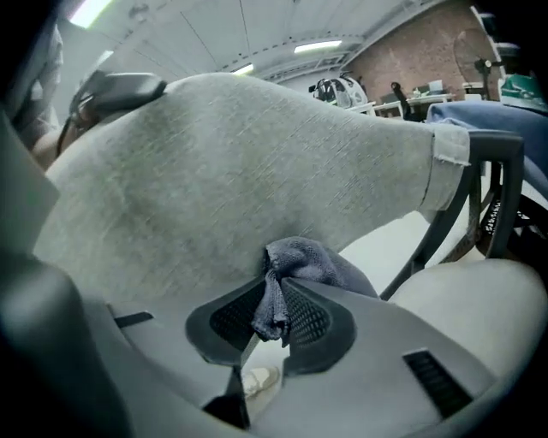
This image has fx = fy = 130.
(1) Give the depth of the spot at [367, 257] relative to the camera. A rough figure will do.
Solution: 59cm.
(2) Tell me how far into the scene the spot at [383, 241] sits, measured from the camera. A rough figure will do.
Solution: 60cm.
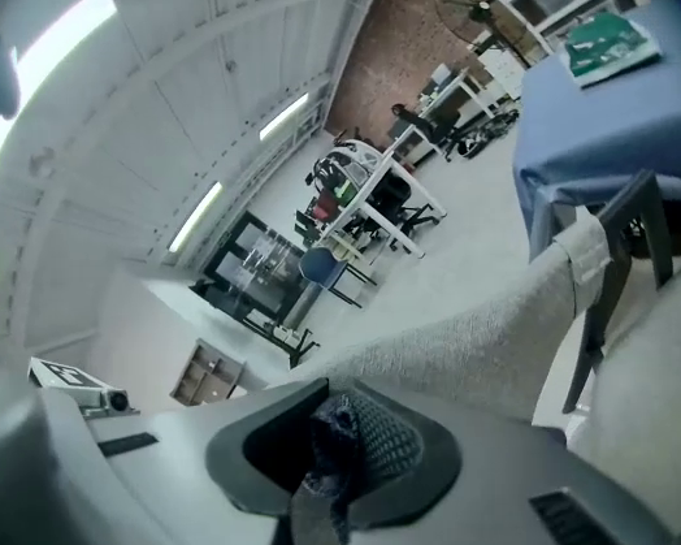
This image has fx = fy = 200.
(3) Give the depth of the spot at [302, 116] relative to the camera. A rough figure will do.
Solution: 373cm.
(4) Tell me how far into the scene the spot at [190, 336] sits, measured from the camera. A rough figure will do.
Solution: 193cm.
